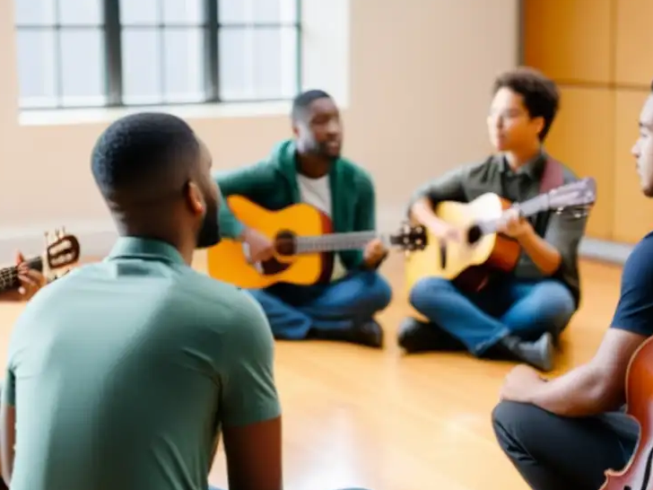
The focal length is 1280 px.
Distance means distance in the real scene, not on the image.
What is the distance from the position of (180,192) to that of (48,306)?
25 centimetres

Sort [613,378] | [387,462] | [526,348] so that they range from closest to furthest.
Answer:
[613,378] < [387,462] < [526,348]

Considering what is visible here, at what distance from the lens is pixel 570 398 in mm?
2305

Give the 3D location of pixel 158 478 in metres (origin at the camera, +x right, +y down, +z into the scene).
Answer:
(-0.22, 0.31, 1.71)

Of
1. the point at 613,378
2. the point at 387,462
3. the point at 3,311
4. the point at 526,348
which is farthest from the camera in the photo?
the point at 3,311

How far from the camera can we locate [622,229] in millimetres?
6274

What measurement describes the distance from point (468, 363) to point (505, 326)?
0.58 ft

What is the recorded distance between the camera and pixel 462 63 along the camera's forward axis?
22.9ft

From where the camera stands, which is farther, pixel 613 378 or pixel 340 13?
pixel 340 13

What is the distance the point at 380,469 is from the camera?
3314 millimetres

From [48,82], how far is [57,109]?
149mm

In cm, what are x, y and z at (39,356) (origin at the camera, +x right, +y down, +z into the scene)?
(-39, 15, 176)

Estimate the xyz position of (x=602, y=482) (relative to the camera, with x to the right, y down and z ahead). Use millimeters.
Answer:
(495, 426, 2297)

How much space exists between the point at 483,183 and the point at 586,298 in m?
1.12

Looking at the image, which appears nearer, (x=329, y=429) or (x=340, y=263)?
(x=329, y=429)

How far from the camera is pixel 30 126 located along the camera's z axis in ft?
19.8

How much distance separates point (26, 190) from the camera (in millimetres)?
6073

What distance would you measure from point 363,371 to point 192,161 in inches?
97.4

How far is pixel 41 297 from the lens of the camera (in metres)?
1.82

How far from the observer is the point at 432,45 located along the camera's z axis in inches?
271

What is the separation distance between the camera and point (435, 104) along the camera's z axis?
6936 mm

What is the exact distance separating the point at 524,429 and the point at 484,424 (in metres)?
1.32
